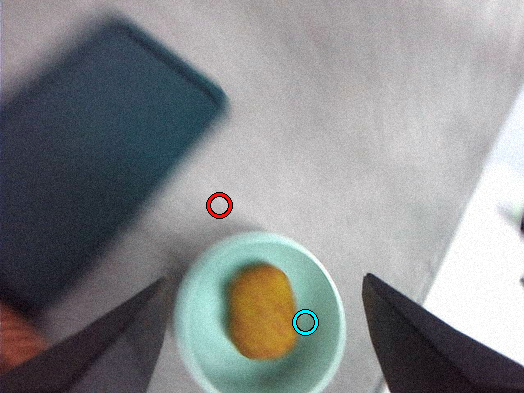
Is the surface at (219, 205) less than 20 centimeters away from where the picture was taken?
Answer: no
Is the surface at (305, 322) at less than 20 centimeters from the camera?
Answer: no
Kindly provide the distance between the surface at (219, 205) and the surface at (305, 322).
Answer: A straight line from the surface at (219, 205) to the surface at (305, 322) would be 12.9 centimeters long.
